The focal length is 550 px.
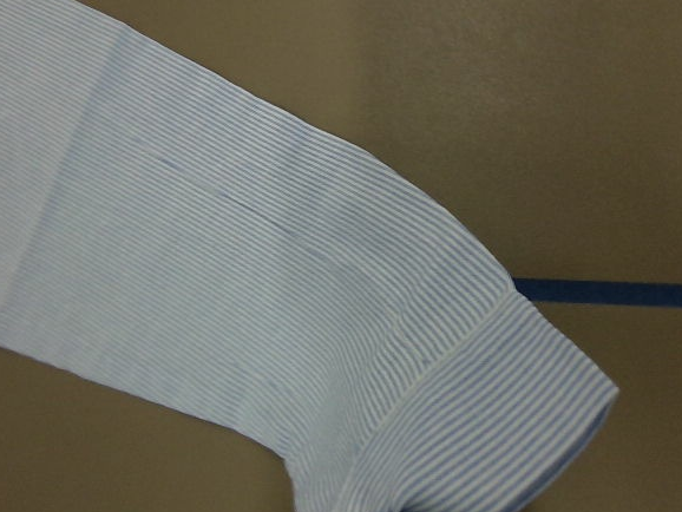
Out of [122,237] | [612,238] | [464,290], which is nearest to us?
[464,290]

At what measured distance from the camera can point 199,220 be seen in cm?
27.0

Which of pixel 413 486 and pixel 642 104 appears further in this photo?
pixel 642 104

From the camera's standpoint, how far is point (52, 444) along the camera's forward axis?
0.904 ft

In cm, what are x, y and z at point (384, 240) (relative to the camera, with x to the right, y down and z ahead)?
(1.9, -0.7, 24.6)

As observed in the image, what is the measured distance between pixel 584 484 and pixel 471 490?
0.115 metres

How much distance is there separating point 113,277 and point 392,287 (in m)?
0.143

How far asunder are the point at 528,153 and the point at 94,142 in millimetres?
217

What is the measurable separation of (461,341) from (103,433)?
0.197m

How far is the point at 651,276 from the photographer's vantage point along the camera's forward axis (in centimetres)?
23.2

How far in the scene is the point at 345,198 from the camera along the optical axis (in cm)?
25.4

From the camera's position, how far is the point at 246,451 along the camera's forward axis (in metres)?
0.258

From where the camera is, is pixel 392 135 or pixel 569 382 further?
pixel 392 135

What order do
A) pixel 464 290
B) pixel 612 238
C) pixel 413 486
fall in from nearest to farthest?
pixel 413 486 < pixel 464 290 < pixel 612 238

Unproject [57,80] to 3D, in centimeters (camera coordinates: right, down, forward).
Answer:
(-15.1, -9.4, 29.2)

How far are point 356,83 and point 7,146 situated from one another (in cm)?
19.1

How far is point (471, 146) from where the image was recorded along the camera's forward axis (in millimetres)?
251

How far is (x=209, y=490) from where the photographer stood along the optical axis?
0.259 meters

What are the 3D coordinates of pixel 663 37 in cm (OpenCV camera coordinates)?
(14.3, -9.7, 23.9)

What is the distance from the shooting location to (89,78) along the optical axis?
11.38 inches

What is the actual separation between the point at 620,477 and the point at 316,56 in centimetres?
23.4

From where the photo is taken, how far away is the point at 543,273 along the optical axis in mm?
240
